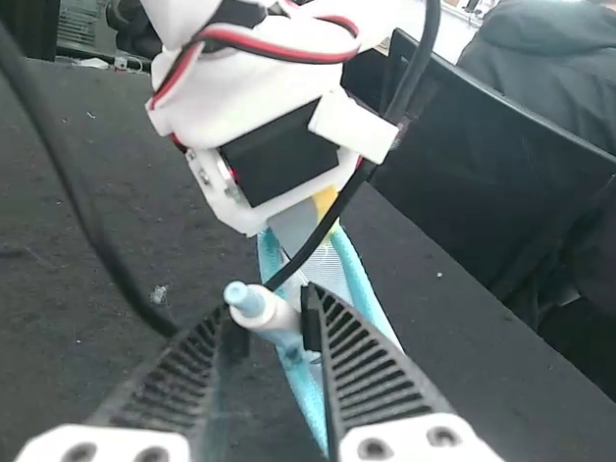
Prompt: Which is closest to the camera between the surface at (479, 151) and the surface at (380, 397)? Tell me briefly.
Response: Closer: the surface at (380, 397)

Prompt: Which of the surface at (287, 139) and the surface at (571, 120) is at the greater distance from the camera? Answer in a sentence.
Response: The surface at (571, 120) is the farther one.

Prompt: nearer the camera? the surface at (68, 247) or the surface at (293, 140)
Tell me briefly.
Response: Closer: the surface at (293, 140)

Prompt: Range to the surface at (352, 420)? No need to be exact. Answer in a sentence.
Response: The depth is 83 mm.

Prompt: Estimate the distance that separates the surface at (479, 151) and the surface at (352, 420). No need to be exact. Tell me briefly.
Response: approx 708 mm

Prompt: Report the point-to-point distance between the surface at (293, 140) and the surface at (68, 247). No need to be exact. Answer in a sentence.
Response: That's roughly 259 mm.

